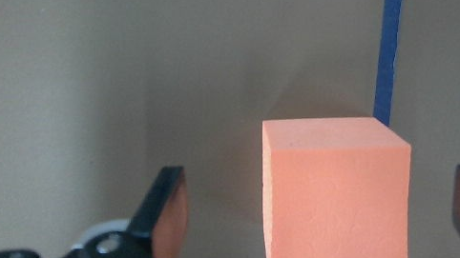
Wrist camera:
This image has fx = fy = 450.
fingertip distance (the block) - 0.027 m.
